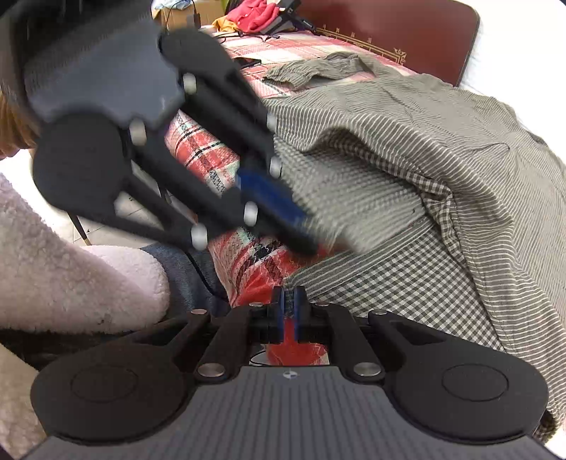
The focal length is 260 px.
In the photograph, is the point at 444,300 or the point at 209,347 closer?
the point at 209,347

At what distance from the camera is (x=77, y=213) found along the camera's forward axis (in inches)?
3.09

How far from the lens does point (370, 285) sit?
0.18 meters

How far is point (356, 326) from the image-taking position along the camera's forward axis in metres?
0.08

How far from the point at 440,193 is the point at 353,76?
388 mm

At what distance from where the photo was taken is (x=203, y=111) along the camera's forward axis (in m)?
0.13

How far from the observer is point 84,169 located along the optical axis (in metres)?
0.08

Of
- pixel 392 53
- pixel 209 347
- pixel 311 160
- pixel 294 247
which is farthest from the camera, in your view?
pixel 392 53

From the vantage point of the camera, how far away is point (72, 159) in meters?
0.08

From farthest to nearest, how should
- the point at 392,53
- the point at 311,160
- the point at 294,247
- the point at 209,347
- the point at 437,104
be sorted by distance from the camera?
the point at 392,53, the point at 437,104, the point at 311,160, the point at 294,247, the point at 209,347

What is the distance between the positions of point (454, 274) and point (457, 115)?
377mm

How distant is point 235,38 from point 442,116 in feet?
2.21

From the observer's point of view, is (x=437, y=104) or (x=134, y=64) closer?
(x=134, y=64)

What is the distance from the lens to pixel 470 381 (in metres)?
0.04

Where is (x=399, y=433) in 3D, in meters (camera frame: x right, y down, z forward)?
(0.021, 0.038, 0.036)

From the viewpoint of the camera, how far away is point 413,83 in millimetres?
452

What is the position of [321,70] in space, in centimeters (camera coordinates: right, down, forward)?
(5.7, -28.5, 40.9)

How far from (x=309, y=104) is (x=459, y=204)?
24.4 cm

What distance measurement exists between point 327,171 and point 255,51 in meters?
0.55

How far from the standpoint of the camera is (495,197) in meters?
0.17

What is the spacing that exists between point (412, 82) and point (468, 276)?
45.1 cm

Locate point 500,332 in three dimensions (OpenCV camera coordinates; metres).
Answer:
(0.171, 0.082, 0.153)

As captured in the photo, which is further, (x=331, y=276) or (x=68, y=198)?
(x=331, y=276)
